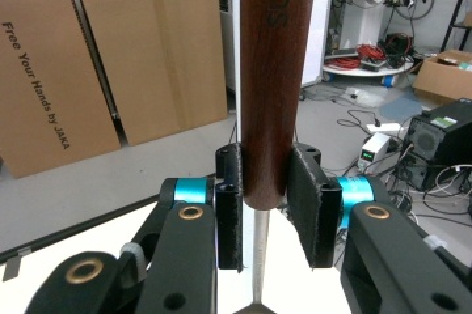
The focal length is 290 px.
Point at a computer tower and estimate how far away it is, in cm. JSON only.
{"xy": [447, 131], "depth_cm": 122.0}
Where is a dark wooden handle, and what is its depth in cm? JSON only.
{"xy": [273, 18], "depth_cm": 7.3}
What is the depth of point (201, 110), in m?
2.036
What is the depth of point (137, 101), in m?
1.788
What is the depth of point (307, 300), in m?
0.374
